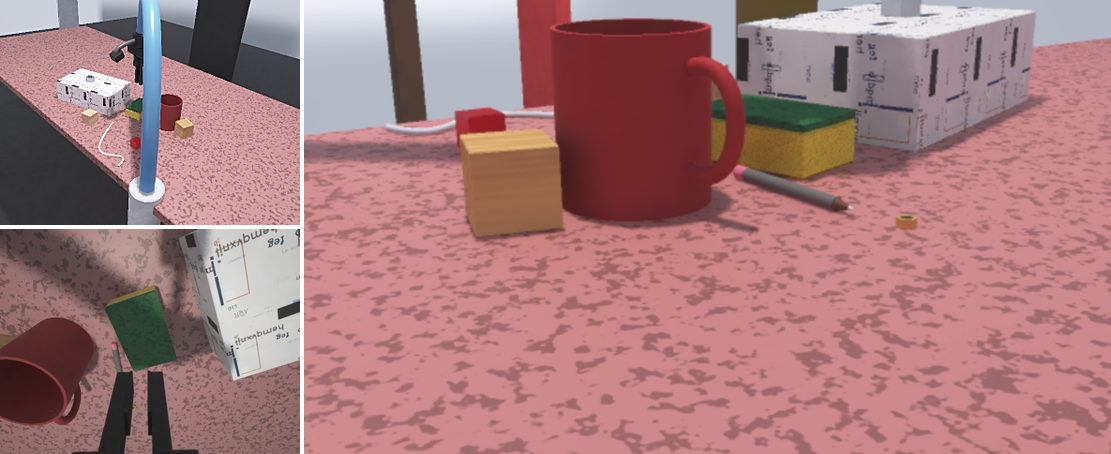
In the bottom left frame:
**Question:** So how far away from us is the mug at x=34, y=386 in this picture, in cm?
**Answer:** 22.8 cm

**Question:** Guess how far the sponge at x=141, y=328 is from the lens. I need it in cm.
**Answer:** 20.7 cm

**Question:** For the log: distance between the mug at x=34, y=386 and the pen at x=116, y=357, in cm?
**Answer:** 11.2 cm

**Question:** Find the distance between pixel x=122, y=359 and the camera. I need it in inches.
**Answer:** 10.6 in

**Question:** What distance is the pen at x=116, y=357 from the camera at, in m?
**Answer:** 0.258 m

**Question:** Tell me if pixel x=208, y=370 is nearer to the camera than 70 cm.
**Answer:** Yes

